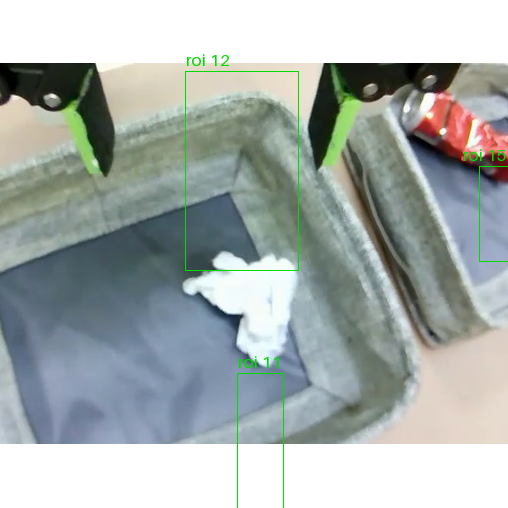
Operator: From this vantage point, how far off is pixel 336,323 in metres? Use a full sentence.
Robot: The camera sees pixel 336,323 at a depth of 0.274 m.
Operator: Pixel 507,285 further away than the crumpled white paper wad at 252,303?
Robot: yes
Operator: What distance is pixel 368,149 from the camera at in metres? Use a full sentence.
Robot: The distance from the camera to pixel 368,149 is 0.294 m.
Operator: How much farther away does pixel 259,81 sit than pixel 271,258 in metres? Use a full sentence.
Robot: The distance from the camera to pixel 259,81 exceeds that to pixel 271,258 by 0.060 m.
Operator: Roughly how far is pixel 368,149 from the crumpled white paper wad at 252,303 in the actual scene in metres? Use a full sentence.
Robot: In the real scene, pixel 368,149 and the crumpled white paper wad at 252,303 are separated by 0.149 m, point to point.
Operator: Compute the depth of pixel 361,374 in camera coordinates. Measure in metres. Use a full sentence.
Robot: The z-distance from the camera to pixel 361,374 is 0.259 m.
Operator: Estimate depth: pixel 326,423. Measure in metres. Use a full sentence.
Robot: The estimated depth of pixel 326,423 from the camera is 0.245 m.
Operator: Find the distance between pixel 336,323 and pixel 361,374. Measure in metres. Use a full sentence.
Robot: The segment joining pixel 336,323 and pixel 361,374 has a length of 0.040 m.
